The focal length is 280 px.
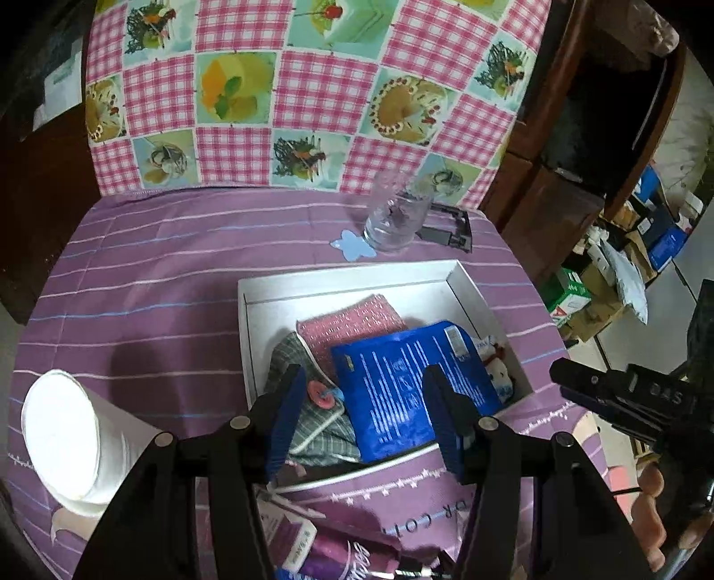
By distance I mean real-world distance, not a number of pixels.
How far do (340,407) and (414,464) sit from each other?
0.305 feet

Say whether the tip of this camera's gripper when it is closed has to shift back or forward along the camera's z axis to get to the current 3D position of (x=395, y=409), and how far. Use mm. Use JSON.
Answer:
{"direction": "forward", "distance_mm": 67}

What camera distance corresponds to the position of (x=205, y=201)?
36.9 centimetres

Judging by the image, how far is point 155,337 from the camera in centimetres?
22.9

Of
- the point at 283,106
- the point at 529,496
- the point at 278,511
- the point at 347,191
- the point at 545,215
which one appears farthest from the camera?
the point at 545,215

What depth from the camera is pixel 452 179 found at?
1.480ft

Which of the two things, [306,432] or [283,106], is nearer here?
[306,432]

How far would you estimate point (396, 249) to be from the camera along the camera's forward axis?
1.224 feet

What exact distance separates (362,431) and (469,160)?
44.8 cm

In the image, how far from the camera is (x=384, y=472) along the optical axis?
20.4 cm

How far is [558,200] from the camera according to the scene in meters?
0.52

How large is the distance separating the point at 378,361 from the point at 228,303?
0.578 ft

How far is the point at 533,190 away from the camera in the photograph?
485 millimetres

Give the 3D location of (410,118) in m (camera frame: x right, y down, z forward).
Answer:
(0.069, -0.263, 0.333)

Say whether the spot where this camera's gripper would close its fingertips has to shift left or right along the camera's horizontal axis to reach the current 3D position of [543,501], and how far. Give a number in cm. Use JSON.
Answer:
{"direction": "right", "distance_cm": 5.1}

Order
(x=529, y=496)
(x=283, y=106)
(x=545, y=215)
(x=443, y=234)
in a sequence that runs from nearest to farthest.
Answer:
1. (x=529, y=496)
2. (x=283, y=106)
3. (x=443, y=234)
4. (x=545, y=215)

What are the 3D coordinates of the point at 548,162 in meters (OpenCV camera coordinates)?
(0.386, -0.286, 0.422)

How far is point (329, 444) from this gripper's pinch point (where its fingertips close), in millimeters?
86

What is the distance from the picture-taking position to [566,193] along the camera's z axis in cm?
49.9

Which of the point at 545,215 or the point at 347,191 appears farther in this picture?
the point at 545,215

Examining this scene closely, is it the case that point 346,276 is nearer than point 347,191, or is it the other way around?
point 346,276

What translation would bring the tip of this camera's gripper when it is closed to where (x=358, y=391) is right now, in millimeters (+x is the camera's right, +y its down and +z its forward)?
(-3, 37, 75)

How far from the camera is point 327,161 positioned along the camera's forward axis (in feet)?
1.31

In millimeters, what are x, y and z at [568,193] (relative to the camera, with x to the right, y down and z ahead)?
(509, -261, 499)

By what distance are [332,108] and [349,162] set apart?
10.7cm

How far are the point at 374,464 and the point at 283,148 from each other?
42.0 cm

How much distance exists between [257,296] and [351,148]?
0.27 meters
